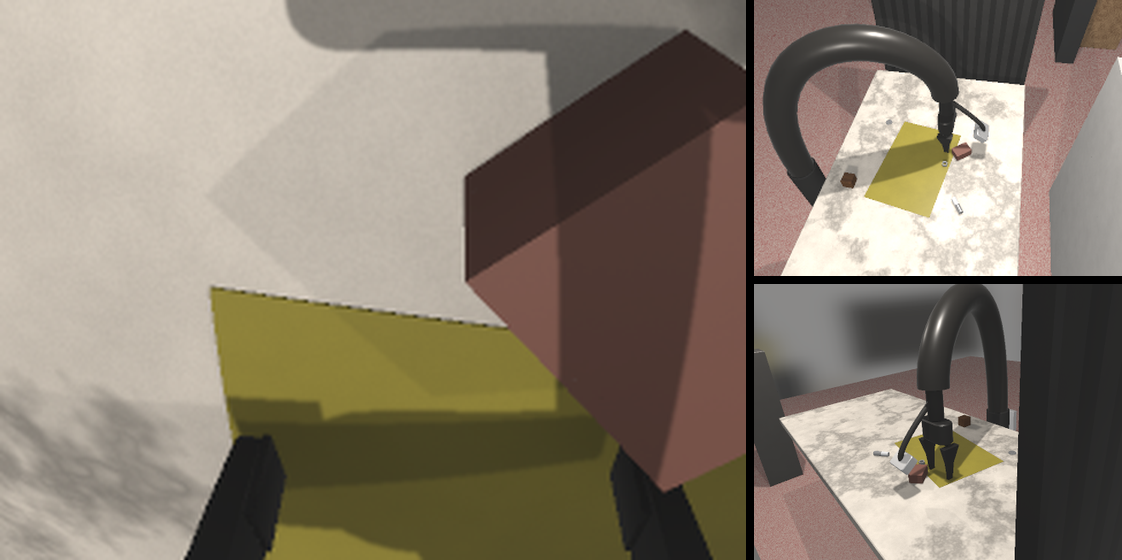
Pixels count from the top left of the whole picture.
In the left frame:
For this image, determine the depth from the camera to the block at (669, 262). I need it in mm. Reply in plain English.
Looking through the camera, the block at (669, 262) is about 56 mm away.
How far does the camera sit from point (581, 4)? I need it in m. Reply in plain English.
Measured from the camera, point (581, 4) is 0.064 m away.
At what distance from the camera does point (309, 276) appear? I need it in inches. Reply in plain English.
The depth of point (309, 276) is 3.7 in.
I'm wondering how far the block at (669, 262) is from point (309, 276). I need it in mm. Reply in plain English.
A string stretched from point (309, 276) to the block at (669, 262) would measure 57 mm.
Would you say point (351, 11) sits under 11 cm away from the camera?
Yes
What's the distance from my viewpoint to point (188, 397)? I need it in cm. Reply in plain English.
Along the camera's viewing axis, point (188, 397) is 11.8 cm out.
